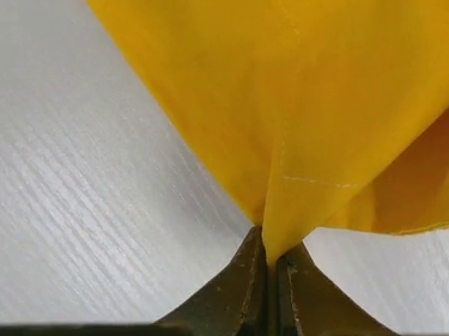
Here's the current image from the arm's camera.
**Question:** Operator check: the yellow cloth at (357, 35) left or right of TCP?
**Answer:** right

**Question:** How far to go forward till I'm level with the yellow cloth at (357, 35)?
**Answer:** approx. 2.5 centimeters

